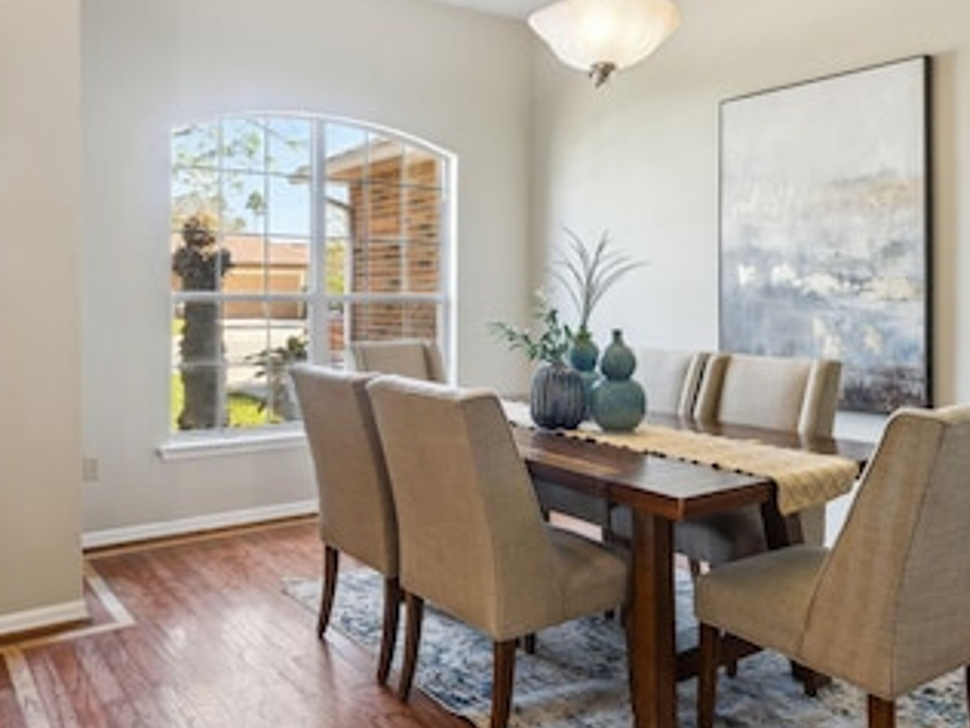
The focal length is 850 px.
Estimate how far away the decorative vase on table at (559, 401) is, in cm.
286.9
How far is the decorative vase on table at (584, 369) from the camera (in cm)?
300.6
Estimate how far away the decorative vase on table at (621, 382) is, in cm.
284.6
